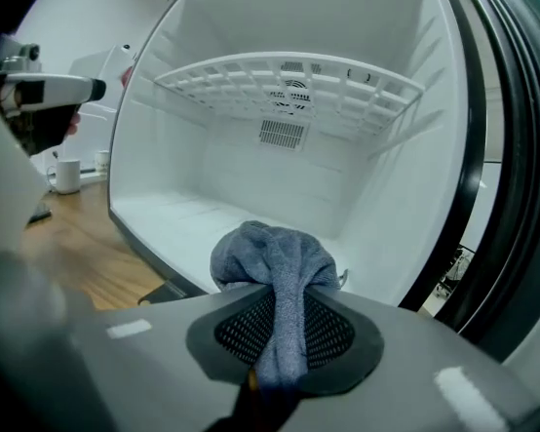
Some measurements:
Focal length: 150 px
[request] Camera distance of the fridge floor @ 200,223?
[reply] 22.3 centimeters.
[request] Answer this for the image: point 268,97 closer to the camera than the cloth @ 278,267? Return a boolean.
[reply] false
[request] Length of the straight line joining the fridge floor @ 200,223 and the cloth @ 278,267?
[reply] Approximately 17.0 centimeters.
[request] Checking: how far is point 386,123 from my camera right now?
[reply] About 13.6 centimeters from the camera.
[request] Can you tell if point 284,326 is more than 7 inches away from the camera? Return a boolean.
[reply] false
